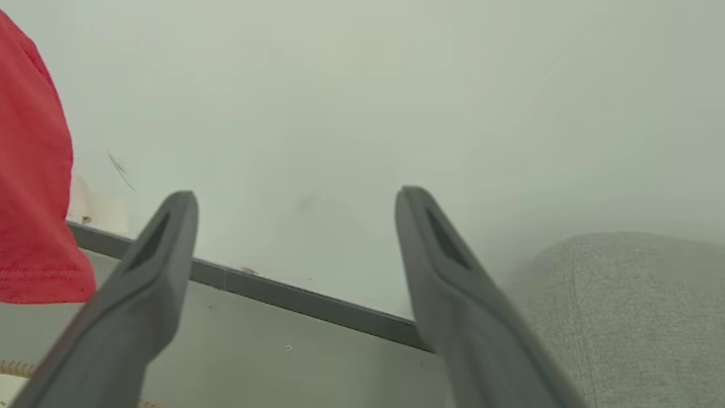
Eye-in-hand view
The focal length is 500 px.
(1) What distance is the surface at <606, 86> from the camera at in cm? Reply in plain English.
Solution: Around 44.8 cm.
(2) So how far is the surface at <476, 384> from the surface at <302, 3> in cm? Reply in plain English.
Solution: Roughly 43.6 cm.
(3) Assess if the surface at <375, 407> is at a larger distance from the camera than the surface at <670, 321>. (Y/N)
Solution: Y
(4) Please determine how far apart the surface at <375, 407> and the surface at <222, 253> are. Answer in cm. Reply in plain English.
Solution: Somewhere around 27.7 cm.
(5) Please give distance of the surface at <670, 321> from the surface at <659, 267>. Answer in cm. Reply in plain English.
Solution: roughly 5.5 cm
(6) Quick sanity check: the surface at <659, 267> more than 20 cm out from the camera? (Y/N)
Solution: Y
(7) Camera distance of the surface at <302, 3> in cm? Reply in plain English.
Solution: Its depth is about 44.8 cm.
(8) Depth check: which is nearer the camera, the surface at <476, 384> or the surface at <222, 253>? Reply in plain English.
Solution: That would be the surface at <476, 384>.
